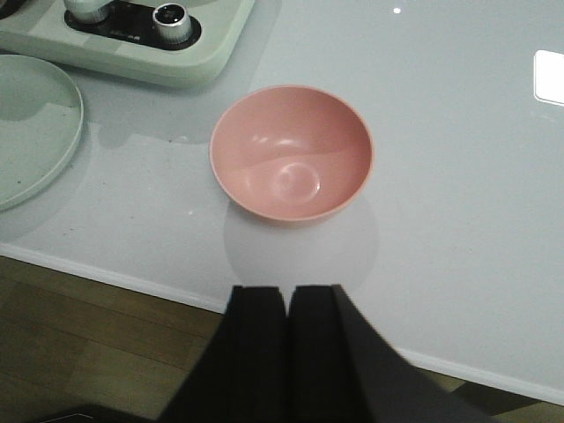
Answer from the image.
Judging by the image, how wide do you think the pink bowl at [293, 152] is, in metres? 0.13
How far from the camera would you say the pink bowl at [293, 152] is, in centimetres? 41
